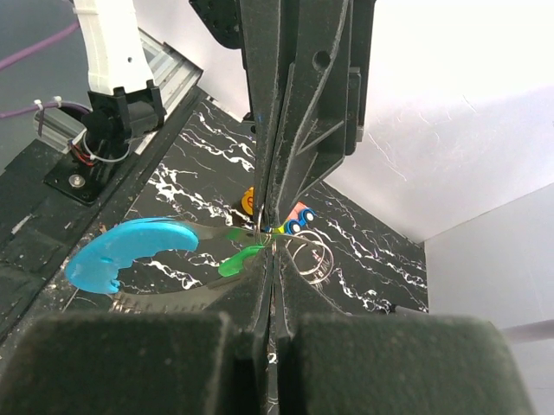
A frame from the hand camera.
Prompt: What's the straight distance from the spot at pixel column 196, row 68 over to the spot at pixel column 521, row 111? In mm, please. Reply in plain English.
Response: Between the spot at pixel column 196, row 68 and the spot at pixel column 521, row 111, the distance is 661 millimetres.

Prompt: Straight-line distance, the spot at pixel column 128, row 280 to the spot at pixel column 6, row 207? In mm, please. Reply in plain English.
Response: Straight-line distance, the spot at pixel column 128, row 280 to the spot at pixel column 6, row 207: 174 millimetres.

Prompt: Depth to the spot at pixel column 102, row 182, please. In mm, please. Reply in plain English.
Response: The distance between the lens and the spot at pixel column 102, row 182 is 502 millimetres.

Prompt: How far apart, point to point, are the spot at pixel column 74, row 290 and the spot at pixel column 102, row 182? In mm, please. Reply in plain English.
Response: Between the spot at pixel column 74, row 290 and the spot at pixel column 102, row 182, the distance is 160 millimetres.

